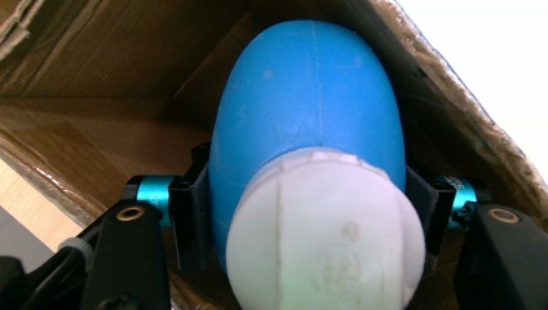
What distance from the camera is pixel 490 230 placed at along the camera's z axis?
64 millimetres

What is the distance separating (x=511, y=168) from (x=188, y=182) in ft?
0.282

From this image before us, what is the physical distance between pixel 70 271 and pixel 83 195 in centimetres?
2.4

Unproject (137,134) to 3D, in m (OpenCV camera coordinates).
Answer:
(-0.065, -0.010, 0.133)

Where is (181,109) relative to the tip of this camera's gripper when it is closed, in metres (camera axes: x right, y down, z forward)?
(-0.082, -0.043, 0.106)

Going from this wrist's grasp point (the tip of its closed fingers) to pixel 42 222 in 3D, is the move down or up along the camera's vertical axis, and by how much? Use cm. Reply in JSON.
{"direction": "down", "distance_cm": 6.0}

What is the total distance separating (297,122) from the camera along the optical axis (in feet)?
0.239

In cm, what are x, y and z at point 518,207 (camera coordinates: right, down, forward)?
(6.3, 1.3, 7.2)

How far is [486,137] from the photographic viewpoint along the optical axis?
0.070m

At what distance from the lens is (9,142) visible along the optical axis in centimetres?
7.4

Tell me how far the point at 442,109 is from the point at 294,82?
4.1 cm

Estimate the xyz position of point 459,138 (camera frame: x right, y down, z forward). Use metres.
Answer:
(0.055, -0.005, 0.083)

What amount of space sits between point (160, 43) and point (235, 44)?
0.296 feet

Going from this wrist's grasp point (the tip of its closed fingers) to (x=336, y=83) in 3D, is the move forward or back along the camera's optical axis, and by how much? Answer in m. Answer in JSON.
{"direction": "back", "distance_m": 0.037}

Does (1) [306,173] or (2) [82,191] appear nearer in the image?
(1) [306,173]

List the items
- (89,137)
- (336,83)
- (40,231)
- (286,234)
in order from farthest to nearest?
(40,231) → (89,137) → (336,83) → (286,234)

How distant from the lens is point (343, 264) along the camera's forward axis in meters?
0.054

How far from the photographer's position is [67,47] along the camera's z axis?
0.088m

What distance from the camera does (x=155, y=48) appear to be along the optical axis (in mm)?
140

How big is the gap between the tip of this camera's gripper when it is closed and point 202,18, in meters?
0.111

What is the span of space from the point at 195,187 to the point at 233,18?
169 millimetres

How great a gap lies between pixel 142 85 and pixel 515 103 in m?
0.277

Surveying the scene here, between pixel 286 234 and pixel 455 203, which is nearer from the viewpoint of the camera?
pixel 286 234

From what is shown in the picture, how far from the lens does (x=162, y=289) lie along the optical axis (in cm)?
5.2

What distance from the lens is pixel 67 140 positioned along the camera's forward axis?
9.2cm

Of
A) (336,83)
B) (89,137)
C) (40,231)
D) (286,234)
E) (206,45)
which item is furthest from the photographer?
(40,231)
